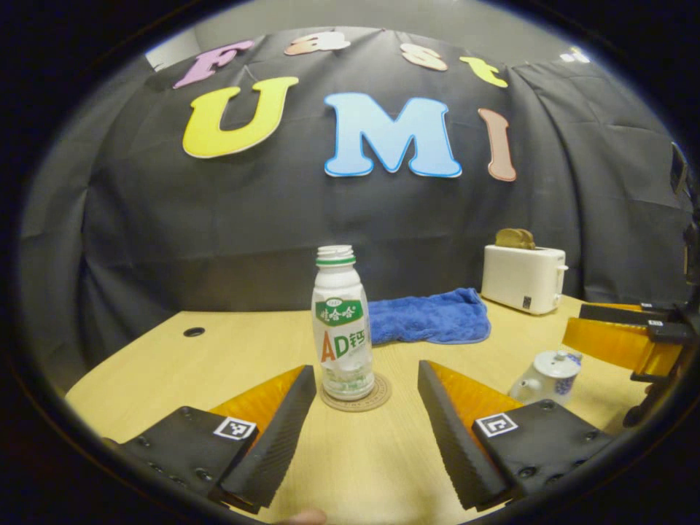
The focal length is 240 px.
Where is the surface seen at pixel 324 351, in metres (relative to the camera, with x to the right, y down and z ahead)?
(-0.027, 0.105, 0.225)

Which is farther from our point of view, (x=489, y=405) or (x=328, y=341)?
(x=328, y=341)

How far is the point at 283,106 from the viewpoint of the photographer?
0.487 meters

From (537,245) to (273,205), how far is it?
0.893 metres

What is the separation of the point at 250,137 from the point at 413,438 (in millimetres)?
740

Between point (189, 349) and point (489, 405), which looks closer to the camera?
point (489, 405)

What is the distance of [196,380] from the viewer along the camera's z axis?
263mm

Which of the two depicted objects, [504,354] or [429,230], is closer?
[504,354]

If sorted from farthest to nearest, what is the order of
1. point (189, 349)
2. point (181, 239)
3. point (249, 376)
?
point (181, 239), point (189, 349), point (249, 376)

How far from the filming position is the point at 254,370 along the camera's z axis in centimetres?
32.1

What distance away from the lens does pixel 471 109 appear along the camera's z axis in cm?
55.3

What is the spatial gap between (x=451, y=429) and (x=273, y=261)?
0.551 metres

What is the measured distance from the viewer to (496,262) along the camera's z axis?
21.69 inches

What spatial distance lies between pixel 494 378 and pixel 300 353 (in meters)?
0.326

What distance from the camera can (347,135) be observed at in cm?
52.0

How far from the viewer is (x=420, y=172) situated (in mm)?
560

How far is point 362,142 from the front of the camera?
528mm

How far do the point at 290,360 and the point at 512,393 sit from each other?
1.126 feet

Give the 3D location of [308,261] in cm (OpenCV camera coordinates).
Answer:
(-10.2, -0.3, 56.8)

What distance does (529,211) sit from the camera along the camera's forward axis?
0.635 m

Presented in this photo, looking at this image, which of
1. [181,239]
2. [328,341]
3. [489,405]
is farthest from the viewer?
[181,239]

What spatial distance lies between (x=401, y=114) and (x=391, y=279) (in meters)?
0.542

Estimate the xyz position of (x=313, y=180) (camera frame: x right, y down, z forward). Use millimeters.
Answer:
(-90, -228, 534)
